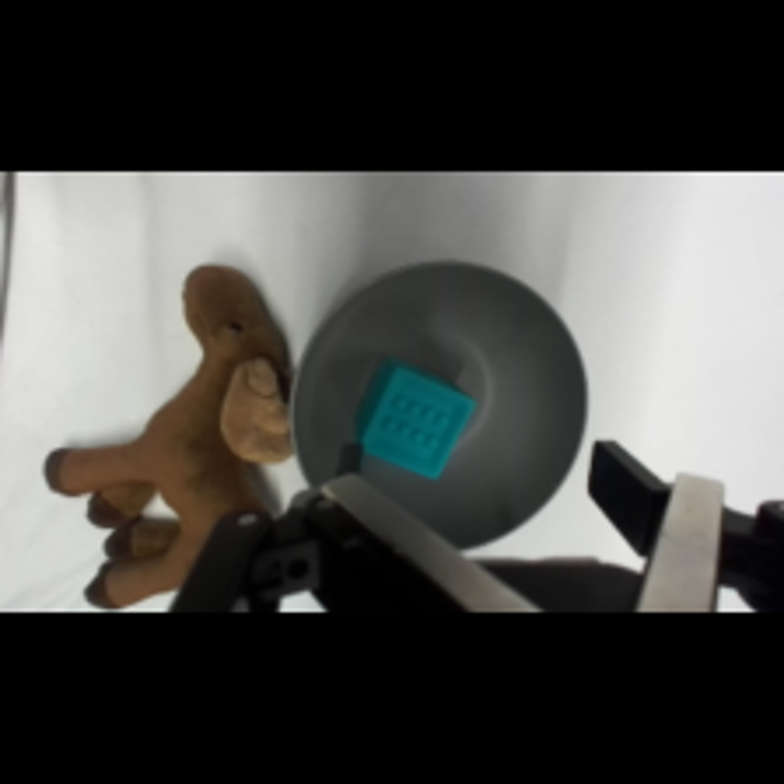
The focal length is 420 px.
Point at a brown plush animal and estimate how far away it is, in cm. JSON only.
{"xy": [183, 439], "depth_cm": 24.4}
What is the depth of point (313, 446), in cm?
25.8
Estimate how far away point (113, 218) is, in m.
0.261
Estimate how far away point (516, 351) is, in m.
0.277
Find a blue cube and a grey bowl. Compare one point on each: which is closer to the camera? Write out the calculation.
Blue cube: pixel (418, 421), depth ~ 25.0 cm
Grey bowl: pixel (509, 351), depth ~ 28.0 cm
Comparison: 25.0 < 28.0
Closer to the camera: blue cube
